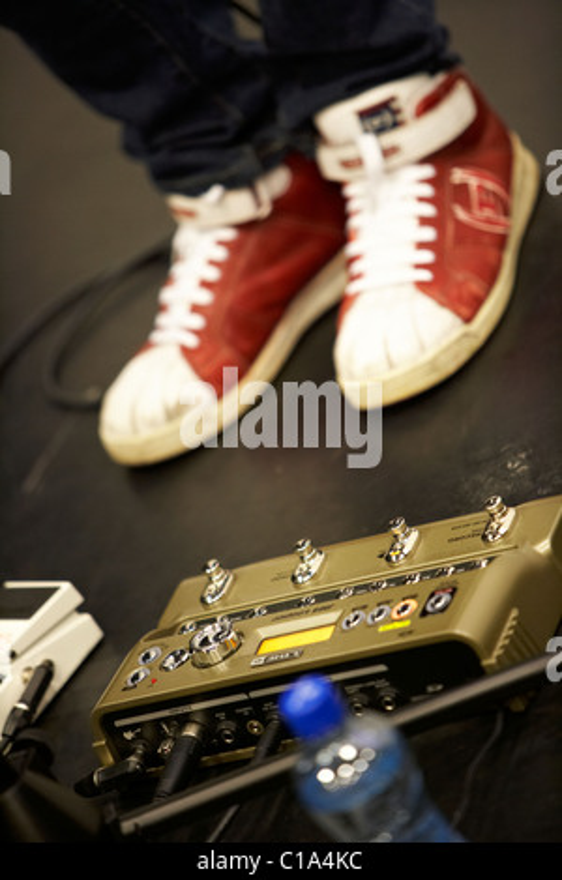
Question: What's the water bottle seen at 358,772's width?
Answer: Approx. 6 cm

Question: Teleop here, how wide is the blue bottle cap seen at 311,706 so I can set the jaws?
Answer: Approx. 3 cm

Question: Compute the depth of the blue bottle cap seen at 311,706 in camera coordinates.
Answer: Approx. 77 cm

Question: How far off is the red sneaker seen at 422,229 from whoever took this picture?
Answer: Approx. 133 cm

